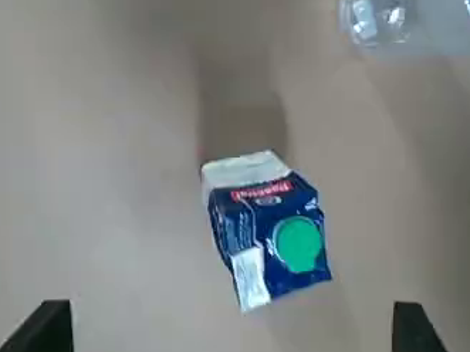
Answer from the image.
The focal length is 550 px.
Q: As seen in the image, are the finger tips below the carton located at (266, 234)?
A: Yes.
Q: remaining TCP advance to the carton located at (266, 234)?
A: 8.1in.
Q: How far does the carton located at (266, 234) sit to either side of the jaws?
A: 0.2in to the right.
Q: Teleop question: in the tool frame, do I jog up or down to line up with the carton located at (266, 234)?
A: Down.
